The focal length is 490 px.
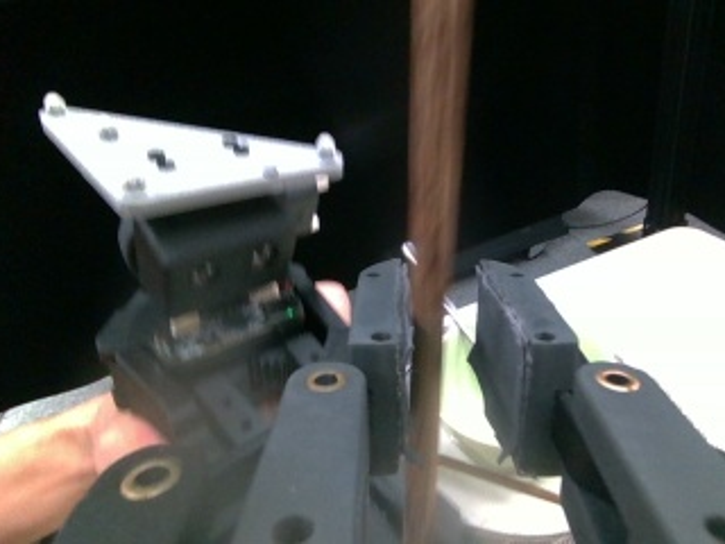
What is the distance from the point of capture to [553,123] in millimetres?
1496

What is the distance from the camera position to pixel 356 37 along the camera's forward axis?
116.8cm

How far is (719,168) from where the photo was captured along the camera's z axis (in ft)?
4.160

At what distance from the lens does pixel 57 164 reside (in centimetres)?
110.0

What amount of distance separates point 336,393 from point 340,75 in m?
1.237

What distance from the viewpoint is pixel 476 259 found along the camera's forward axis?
5.365ft

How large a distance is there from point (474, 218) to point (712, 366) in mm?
1223

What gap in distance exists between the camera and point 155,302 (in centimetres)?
15.2

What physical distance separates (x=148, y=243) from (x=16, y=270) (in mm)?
1279

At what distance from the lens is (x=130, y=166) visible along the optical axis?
0.132 m

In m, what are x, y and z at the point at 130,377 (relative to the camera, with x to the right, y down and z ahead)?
(-0.065, 0.030, 0.144)

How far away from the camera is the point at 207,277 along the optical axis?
0.140 meters

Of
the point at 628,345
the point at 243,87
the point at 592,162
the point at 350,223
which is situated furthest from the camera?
the point at 592,162

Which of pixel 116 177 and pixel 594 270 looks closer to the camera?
pixel 116 177

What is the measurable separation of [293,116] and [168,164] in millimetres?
1135

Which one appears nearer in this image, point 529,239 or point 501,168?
point 501,168

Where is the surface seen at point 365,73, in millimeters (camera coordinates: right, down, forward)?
(10, -491, 1216)
